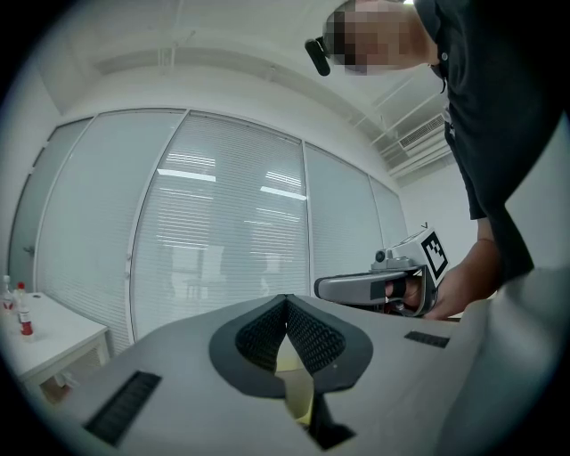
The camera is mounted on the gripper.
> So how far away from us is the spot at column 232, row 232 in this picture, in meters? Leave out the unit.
0.75
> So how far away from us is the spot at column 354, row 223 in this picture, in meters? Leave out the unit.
1.22
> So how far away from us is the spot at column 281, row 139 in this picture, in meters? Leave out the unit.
1.10
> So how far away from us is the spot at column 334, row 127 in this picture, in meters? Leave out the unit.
1.59
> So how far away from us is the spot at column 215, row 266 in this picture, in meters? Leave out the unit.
0.67
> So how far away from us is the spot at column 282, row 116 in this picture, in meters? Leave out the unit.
1.20
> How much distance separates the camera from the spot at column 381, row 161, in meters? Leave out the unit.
2.06
